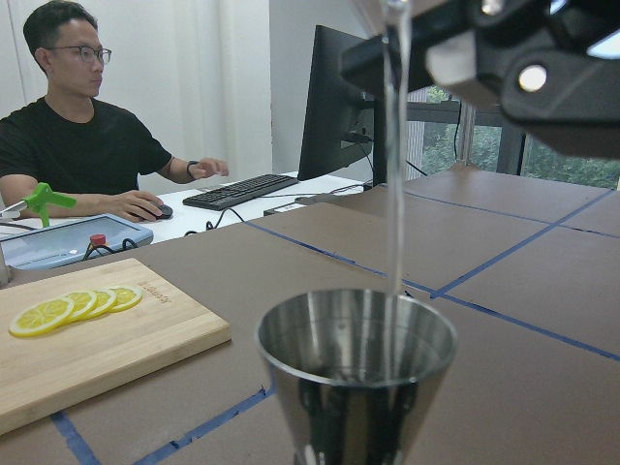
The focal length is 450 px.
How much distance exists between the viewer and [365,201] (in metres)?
0.962

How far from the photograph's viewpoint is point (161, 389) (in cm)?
37.3

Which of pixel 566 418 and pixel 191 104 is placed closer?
pixel 566 418

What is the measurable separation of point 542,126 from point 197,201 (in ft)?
4.223

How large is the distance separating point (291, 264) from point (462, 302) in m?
0.233

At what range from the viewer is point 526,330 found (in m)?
0.464

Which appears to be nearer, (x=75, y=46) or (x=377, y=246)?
(x=377, y=246)

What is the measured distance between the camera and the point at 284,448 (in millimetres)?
315

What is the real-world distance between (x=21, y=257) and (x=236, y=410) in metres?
0.713

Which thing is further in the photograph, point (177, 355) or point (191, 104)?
point (191, 104)

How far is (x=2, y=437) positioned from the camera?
0.320 m

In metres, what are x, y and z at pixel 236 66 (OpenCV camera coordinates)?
(-0.399, -0.915, 2.443)

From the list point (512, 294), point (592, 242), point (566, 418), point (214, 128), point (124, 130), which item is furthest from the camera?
point (214, 128)

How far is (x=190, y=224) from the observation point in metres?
1.147

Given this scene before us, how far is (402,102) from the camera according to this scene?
0.117 meters

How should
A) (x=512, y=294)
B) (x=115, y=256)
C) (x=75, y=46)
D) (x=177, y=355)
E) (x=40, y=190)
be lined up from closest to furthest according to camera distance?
(x=177, y=355) → (x=512, y=294) → (x=115, y=256) → (x=40, y=190) → (x=75, y=46)

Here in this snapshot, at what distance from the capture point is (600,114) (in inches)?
2.97

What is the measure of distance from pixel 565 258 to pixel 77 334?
64.4cm

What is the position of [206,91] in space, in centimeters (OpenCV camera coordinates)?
(-58.2, -80.6, 253.0)

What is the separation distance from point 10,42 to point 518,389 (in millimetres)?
2514

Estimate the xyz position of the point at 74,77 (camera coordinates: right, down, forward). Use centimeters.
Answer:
(-70.4, -46.8, 133.8)

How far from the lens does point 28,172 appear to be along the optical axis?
51.19 inches
